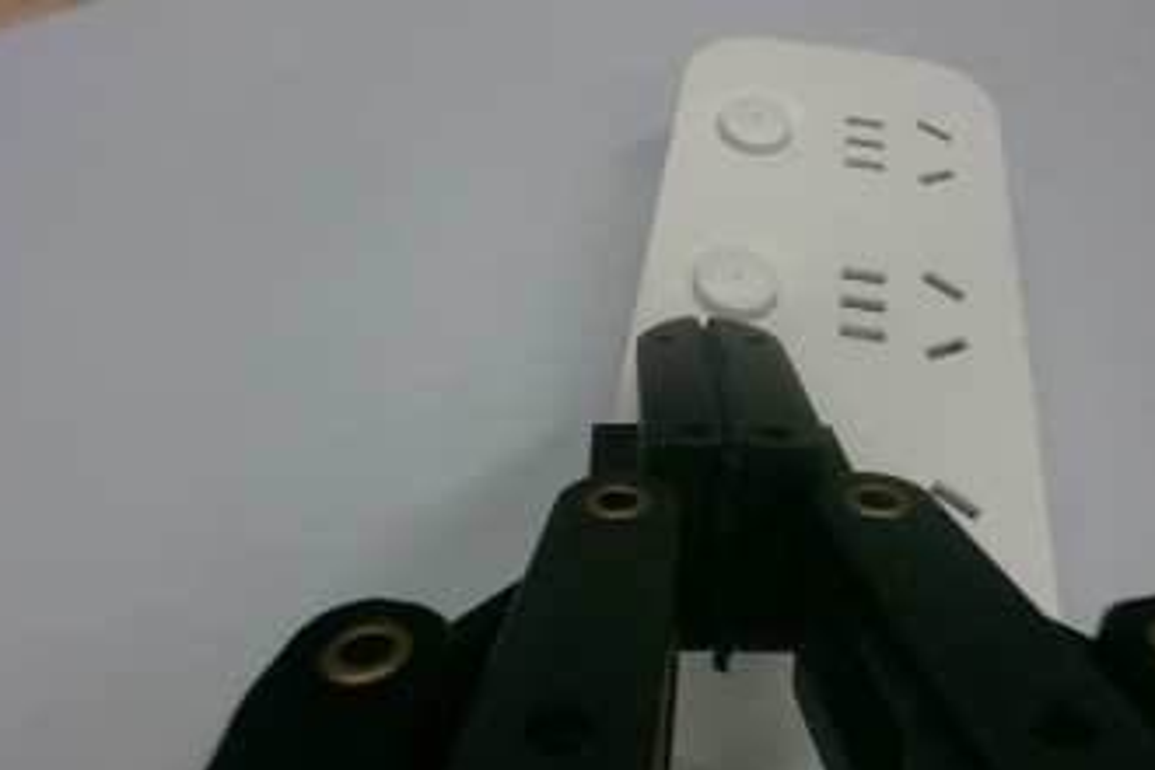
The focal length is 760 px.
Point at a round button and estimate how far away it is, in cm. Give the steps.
Position in the image: (733, 278)
Edges: (694, 285), (775, 285)
Apparent span = 775 − 694 = 81 px
Actual span ≈ 1.4 cm
Distance from the camera = focal length × actual span / apparent span = 760 × 1.4 / 81 = 13.1 cm
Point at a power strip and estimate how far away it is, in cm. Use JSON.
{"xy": [964, 229], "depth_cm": 14.5}
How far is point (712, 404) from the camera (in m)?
0.090
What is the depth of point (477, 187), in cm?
19.0
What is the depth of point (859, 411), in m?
0.123
